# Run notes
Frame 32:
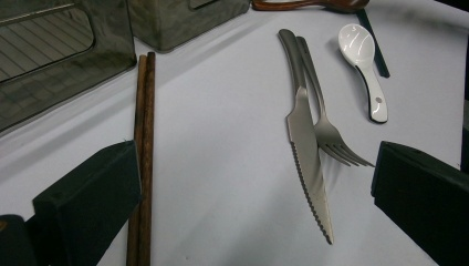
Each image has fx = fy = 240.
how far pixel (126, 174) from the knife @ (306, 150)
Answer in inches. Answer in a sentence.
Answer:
The distance of pixel (126, 174) from the knife @ (306, 150) is about 5.2 in.
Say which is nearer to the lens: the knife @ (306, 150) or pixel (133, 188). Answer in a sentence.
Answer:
The nearer to the camera, of the knife @ (306, 150) and pixel (133, 188), is pixel (133, 188).
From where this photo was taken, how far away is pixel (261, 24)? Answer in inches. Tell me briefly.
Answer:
In camera coordinates, pixel (261, 24) has a depth of 11.5 in.
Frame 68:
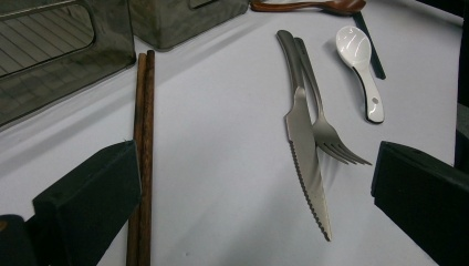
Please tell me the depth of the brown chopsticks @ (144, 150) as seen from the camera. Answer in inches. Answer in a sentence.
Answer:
The z-distance from the camera to the brown chopsticks @ (144, 150) is 6.2 in.
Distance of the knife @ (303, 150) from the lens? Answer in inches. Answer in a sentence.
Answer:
By my estimate, the knife @ (303, 150) is 7.0 in from the camera.
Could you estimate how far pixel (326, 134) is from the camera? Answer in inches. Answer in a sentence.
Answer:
By my estimate, pixel (326, 134) is 7.5 in from the camera.
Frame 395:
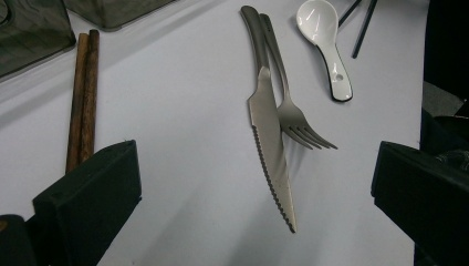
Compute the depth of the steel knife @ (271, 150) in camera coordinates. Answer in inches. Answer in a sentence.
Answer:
The distance between the lens and the steel knife @ (271, 150) is 6.2 in.
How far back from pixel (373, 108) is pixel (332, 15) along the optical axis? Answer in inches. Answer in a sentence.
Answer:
With pixel (373, 108) set to zero depth, pixel (332, 15) sits at 1.9 in.
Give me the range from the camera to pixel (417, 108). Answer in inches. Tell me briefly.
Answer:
The scene depth at pixel (417, 108) is 8.7 in.
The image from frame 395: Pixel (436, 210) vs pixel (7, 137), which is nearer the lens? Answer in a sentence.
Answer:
In the depth comparison of pixel (436, 210) and pixel (7, 137), the closer one is pixel (436, 210).
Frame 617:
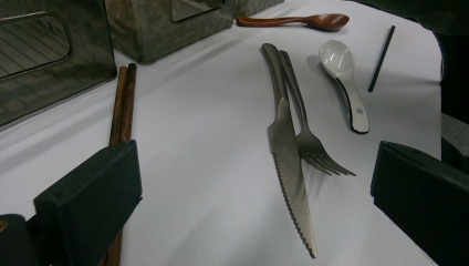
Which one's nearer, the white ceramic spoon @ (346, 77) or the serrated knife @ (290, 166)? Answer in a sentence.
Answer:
Looking at the white ceramic spoon @ (346, 77) and the serrated knife @ (290, 166), what sits nearer the lens is the serrated knife.
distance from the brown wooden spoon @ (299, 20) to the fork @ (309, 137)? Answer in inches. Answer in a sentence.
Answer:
Going straight from the brown wooden spoon @ (299, 20) to the fork @ (309, 137) covers 9.0 in.
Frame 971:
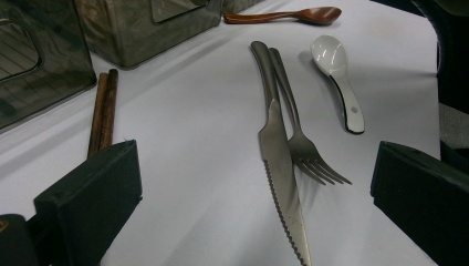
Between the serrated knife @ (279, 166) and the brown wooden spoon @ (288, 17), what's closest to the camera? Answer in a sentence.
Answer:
Looking at the serrated knife @ (279, 166) and the brown wooden spoon @ (288, 17), the camera sits closer to the serrated knife.
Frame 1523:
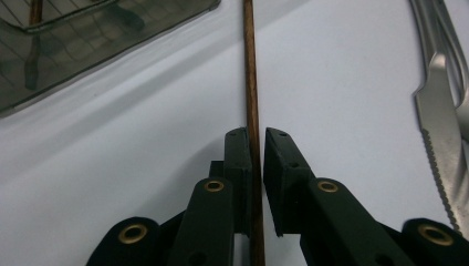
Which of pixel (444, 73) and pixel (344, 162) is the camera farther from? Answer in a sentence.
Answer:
Given pixel (444, 73) and pixel (344, 162), the farther one from the lens is pixel (444, 73).
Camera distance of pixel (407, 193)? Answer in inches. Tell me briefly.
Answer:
The distance from the camera to pixel (407, 193) is 4.6 in.
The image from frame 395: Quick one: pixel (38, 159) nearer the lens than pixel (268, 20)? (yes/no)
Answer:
Yes
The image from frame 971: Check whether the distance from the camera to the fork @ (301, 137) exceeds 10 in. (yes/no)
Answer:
No
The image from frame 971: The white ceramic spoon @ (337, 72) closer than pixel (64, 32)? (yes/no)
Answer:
No
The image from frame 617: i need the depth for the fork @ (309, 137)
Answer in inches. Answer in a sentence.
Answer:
The fork @ (309, 137) has a depth from the camera of 7.6 in.
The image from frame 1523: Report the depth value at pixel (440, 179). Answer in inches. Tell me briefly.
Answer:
The range from the camera to pixel (440, 179) is 4.7 in.
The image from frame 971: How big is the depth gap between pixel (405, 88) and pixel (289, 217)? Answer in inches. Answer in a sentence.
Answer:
The depth gap between pixel (289, 217) and the farther pixel (405, 88) is 4.9 in.
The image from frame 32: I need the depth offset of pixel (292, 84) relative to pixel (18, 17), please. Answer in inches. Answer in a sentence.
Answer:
Behind pixel (18, 17), at a greater camera distance, sits pixel (292, 84), by 4.0 in.
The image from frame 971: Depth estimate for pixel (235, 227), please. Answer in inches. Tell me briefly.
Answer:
The camera is separated from pixel (235, 227) by 5.3 in.
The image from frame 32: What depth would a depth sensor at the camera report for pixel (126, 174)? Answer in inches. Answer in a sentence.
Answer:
By my estimate, pixel (126, 174) is 3.0 in from the camera.
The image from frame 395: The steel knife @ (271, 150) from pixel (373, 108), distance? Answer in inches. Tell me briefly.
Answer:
From the steel knife @ (271, 150) to pixel (373, 108) it is 4.5 in.
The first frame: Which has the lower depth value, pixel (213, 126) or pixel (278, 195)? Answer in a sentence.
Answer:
Measured from the camera, the closer of pixel (213, 126) and pixel (278, 195) is pixel (278, 195).
